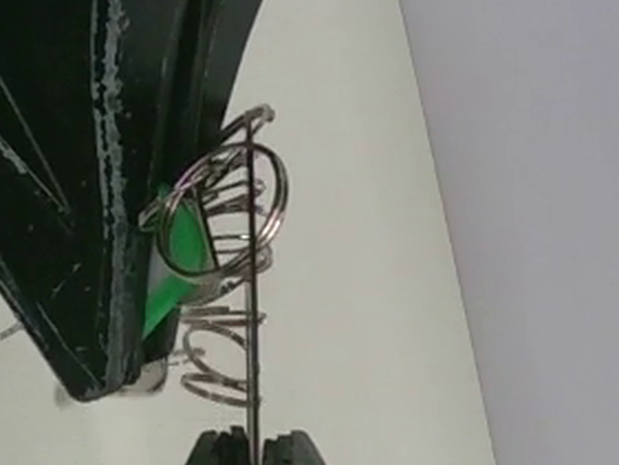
Please identify which of the point at <142, 422> and the point at <64, 18> is nearest the camera. Tell me briefly. Answer: Should be the point at <64, 18>.
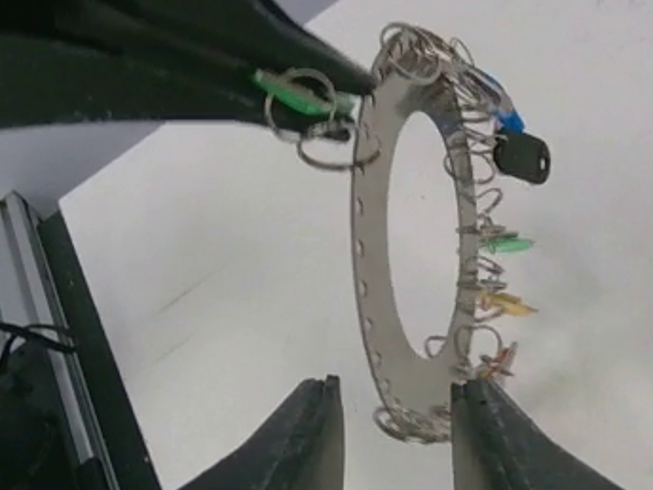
Please identify which of the point at <604, 128> and the point at <399, 481> is nearest the camera. Tell me briefly. Answer: Should be the point at <399, 481>.
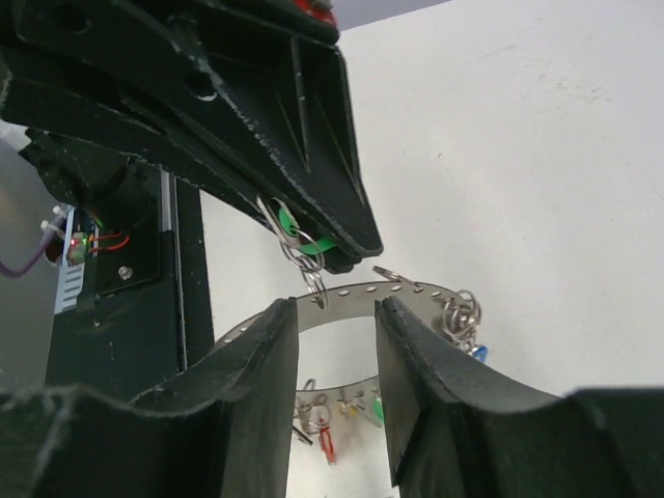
Please identify which of the point at <223, 375> and the point at <626, 201> is nearest the camera. Tell me briefly. Answer: Should be the point at <223, 375>.
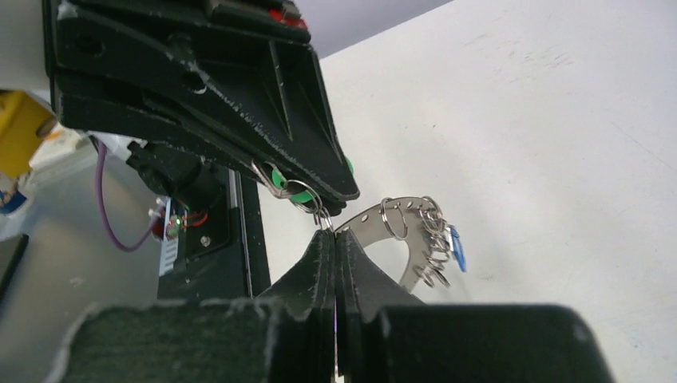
Please identify which of the point at <416, 179> and the point at <354, 270> is nearest the camera. Tell me briefly. Answer: Should be the point at <354, 270>.
